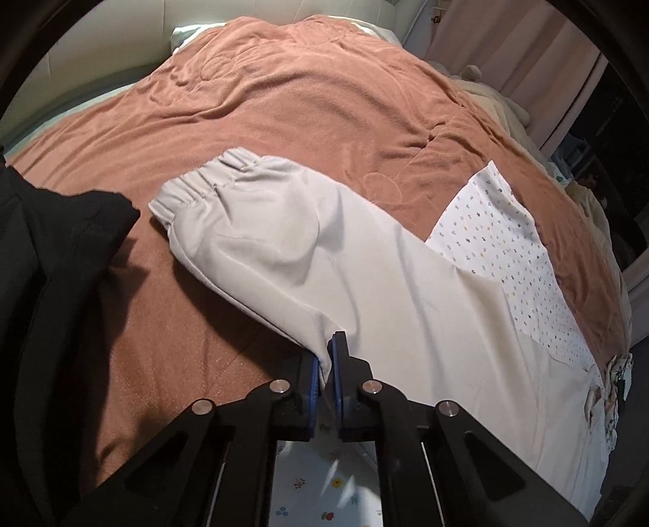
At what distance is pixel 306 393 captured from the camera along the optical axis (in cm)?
7.6

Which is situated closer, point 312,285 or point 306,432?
point 306,432

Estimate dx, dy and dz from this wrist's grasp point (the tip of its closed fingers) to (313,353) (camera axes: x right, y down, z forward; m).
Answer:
(-0.003, -0.002, -0.031)

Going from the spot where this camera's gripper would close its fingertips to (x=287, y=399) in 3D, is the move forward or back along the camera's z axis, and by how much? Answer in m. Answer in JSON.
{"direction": "back", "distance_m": 0.058}

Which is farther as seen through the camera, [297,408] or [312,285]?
[312,285]

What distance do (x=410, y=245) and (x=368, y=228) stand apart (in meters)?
0.05

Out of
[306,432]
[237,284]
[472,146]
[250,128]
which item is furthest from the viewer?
[472,146]

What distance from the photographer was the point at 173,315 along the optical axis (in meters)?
0.12

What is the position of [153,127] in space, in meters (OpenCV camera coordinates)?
(-0.185, -0.162, 0.193)

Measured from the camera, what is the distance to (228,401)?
0.374 feet

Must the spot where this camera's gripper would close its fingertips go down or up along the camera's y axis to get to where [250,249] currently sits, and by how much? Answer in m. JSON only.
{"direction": "up", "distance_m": 0.049}

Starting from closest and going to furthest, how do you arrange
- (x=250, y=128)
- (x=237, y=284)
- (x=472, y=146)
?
(x=237, y=284)
(x=250, y=128)
(x=472, y=146)

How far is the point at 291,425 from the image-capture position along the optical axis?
64 millimetres

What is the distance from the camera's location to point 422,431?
61 mm

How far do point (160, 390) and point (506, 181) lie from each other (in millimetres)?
524

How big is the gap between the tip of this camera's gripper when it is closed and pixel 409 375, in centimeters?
6.7

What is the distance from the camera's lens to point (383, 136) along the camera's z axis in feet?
0.91

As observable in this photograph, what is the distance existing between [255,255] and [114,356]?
0.10 m

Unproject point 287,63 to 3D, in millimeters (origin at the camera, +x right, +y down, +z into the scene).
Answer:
(-44, -274, 236)

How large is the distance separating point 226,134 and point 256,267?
186 millimetres

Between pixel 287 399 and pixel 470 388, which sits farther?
pixel 470 388

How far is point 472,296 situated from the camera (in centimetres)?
21.6

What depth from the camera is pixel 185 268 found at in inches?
5.58

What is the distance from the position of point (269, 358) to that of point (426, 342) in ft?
0.36

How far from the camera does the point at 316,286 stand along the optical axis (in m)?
0.15

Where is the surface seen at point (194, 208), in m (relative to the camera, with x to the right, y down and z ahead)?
(-0.084, -0.043, 0.145)

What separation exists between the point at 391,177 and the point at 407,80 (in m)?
0.23
